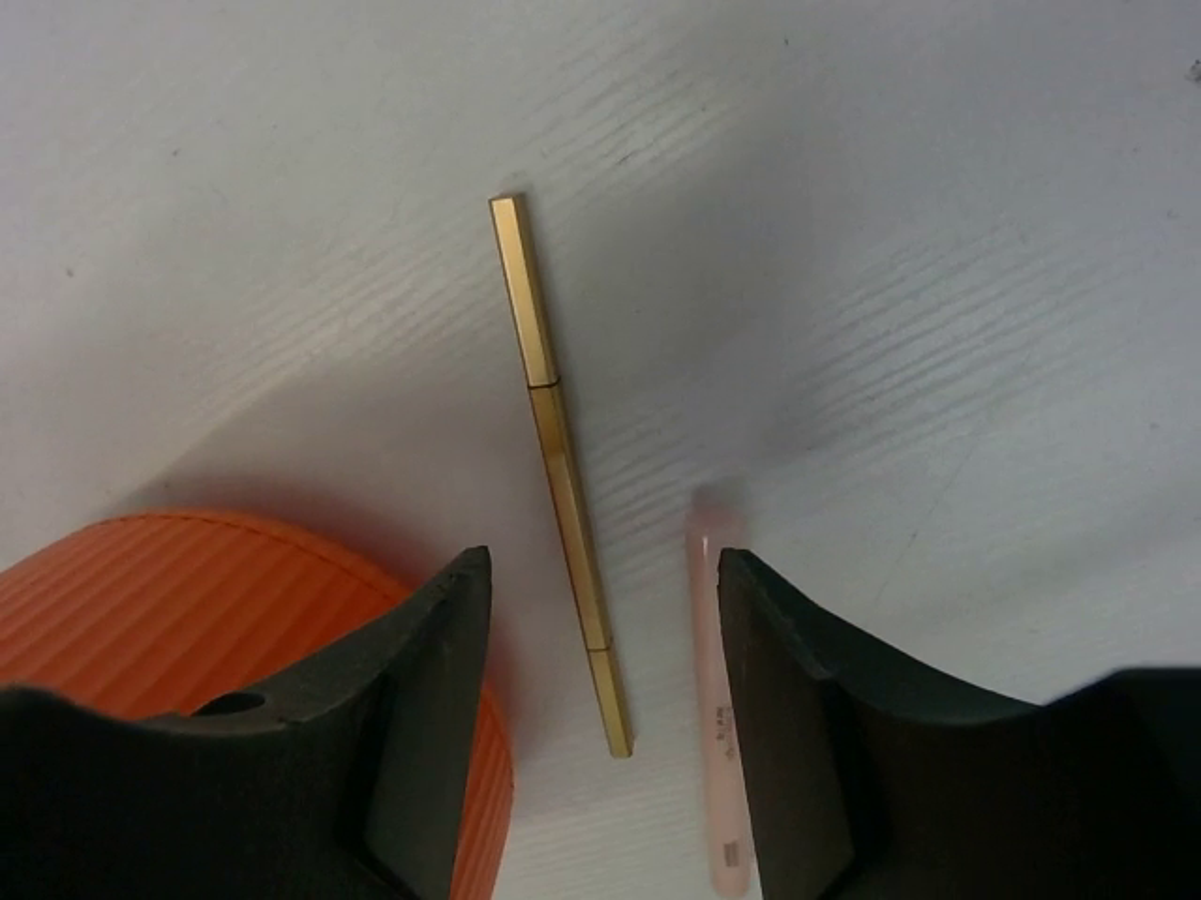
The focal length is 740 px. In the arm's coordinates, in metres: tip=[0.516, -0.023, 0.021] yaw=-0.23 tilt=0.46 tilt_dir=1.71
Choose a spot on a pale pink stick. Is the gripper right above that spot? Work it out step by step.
Pale pink stick: at (714, 694)
Spot straight below the gripper: (622, 502)
Gap right in the image ≈ 0.024 m
Gap up in the image ≈ -0.055 m
Image right, in the arm's axes = (cos(yaw), sin(yaw)) = (cos(-0.23), sin(-0.23)) = (0.974, -0.228)
Image up, in the arm's axes = (-sin(yaw), cos(yaw)) = (0.228, 0.974)
Move = gap right × image right + gap up × image up = 0.024 × (0.974, -0.228) + (-0.055) × (0.228, 0.974) = (0.011, -0.059) m
Target = tip + move = (0.516, -0.023) + (0.011, -0.059) = (0.527, -0.082) m
Distance to move = √(0.011² + (-0.059)²) = 0.060 m
Lined up (within 0.02 m)? 0.060 ≥ 0.02, so no
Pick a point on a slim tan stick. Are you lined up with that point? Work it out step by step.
Slim tan stick: at (554, 450)
Spot straight below the gripper: (622, 502)
Gap right in the image ≈ -0.015 m
Gap up in the image ≈ 0.015 m
Image right, in the arm's axes = (cos(yaw), sin(yaw)) = (cos(-0.23), sin(-0.23)) = (0.974, -0.228)
Image up, in the arm's axes = (-sin(yaw), cos(yaw)) = (0.228, 0.974)
Move = gap right × image right + gap up × image up = -0.015 × (0.974, -0.228) + 0.015 × (0.228, 0.974) = (-0.011, 0.018) m
Target = tip + move = (0.516, -0.023) + (-0.011, 0.018) = (0.505, -0.005) m
Distance to move = √((-0.011)² + 0.018²) = 0.021 m
Lined up (within 0.02 m)? 0.021 ≥ 0.02, so no
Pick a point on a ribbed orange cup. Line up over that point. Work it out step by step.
Ribbed orange cup: at (190, 599)
Spot straight below the gripper: (622, 502)
Gap right in the image ≈ -0.080 m
Gap up in the image ≈ -0.003 m
Image right, in the arm's axes = (cos(yaw), sin(yaw)) = (cos(-0.23), sin(-0.23)) = (0.974, -0.228)
Image up, in the arm's axes = (-sin(yaw), cos(yaw)) = (0.228, 0.974)
Move = gap right × image right + gap up × image up = -0.080 × (0.974, -0.228) + (-0.003) × (0.228, 0.974) = (-0.079, 0.015) m
Target = tip + move = (0.516, -0.023) + (-0.079, 0.015) = (0.437, -0.008) m
Distance to move = √((-0.079)² + 0.015²) = 0.080 m
Lined up before the move (within 0.02 m)? 0.080 ≥ 0.02, so no
